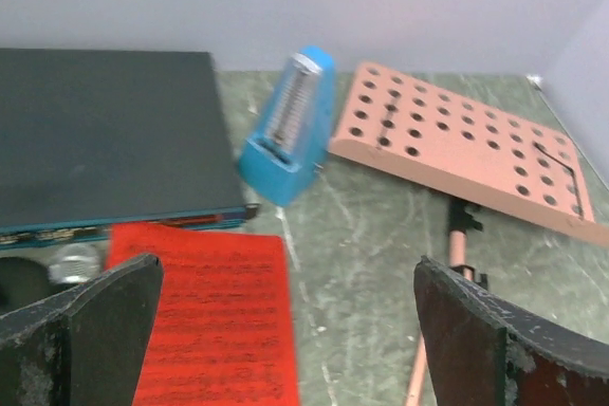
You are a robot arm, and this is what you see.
is the blue metronome thinner than 0.054 metres across -> No
Check which of the blue metronome and the red music sheet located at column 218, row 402 is farther from the camera. -> The blue metronome
